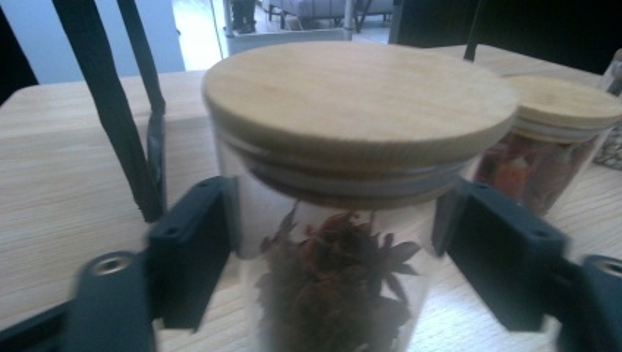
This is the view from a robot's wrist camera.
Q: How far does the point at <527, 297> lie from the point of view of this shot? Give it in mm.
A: I'd estimate 70mm.
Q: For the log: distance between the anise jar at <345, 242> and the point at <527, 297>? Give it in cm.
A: 4.3cm or so.
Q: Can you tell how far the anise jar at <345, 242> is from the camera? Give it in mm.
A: Its depth is about 65mm.
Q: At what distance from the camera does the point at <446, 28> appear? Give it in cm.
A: Roughly 129.6cm from the viewpoint.
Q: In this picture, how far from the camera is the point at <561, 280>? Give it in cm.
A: 6.6cm, roughly.
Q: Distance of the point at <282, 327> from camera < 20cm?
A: yep
